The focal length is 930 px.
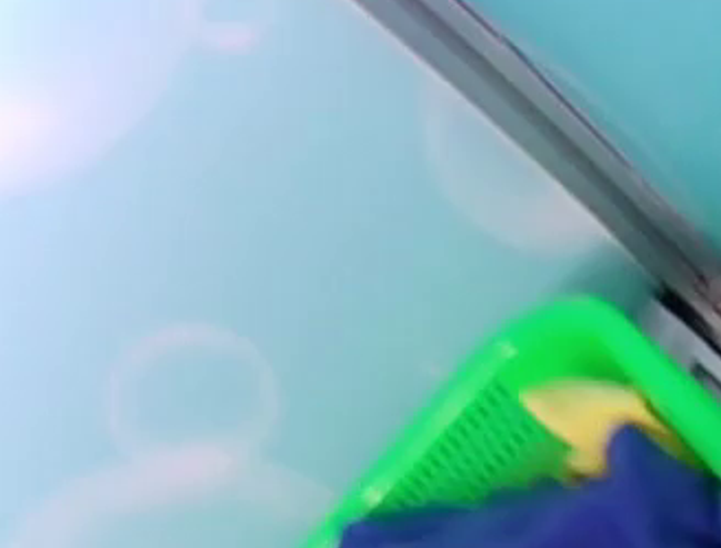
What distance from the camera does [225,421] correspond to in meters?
0.55

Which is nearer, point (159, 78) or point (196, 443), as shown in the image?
point (159, 78)

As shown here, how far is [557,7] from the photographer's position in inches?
13.23

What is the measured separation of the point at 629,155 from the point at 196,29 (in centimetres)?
23.6

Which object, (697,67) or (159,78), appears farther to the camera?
(159,78)

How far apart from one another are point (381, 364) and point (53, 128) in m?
0.24

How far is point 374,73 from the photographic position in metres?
0.49

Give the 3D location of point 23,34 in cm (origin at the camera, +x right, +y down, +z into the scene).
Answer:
(-17.5, -12.6, 44.4)

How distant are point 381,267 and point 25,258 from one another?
202 mm

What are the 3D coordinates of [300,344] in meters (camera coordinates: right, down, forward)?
(-0.035, 0.040, 0.539)

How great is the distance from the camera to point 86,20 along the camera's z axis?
0.45m

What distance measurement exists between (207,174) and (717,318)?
0.32 m

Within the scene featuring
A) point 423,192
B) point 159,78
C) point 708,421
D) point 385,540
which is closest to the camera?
point 708,421

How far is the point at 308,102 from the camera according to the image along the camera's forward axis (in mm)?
489

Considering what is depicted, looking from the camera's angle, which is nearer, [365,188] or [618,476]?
[618,476]

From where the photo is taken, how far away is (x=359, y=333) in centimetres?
54.4

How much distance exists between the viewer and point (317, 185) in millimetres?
507

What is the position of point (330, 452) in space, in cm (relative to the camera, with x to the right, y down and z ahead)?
(-1.9, 10.9, 56.9)

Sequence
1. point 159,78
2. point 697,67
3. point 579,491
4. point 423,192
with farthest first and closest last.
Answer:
point 423,192 → point 159,78 → point 579,491 → point 697,67

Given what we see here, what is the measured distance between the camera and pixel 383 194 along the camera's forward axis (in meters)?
0.52

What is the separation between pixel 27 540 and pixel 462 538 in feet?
0.99

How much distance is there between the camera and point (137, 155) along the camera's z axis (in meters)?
0.48

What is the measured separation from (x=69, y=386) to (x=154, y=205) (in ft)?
0.39
